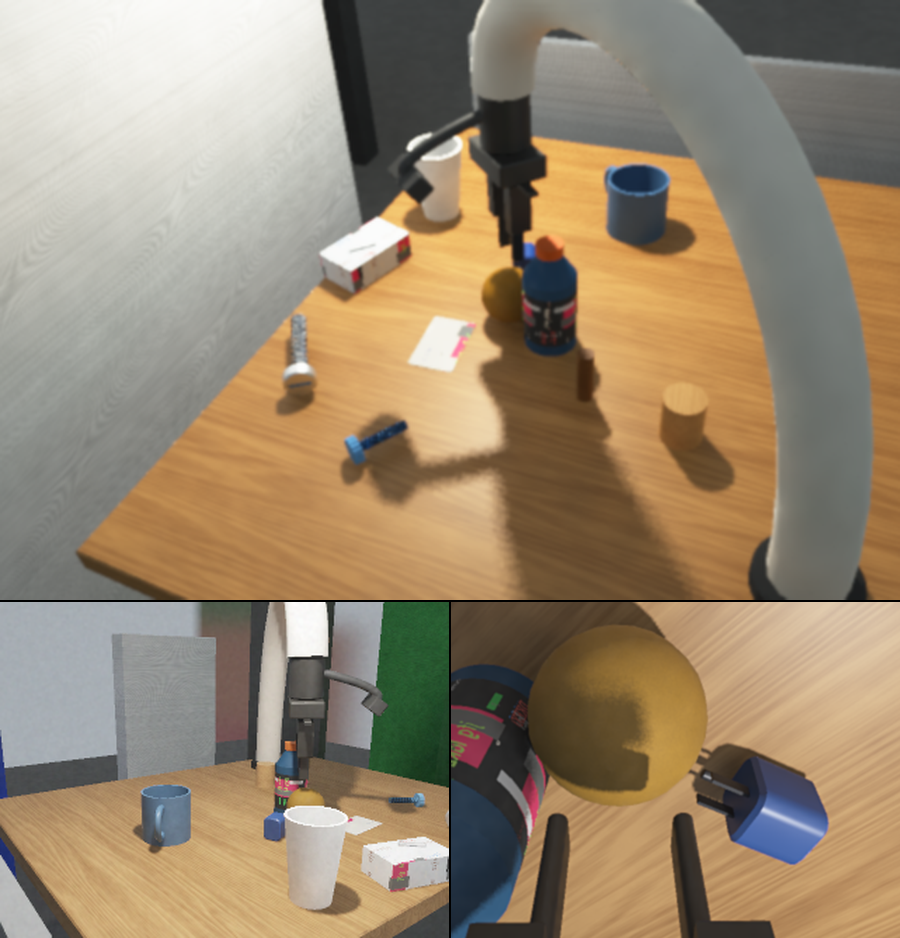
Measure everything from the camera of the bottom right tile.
How far must the jaws travel forward to reach the level of the plug?
[1] 47 millimeters
[2] 21 millimeters
1
Say whether the arm needs to shift left or right to align with the plug.
[1] right
[2] left
1
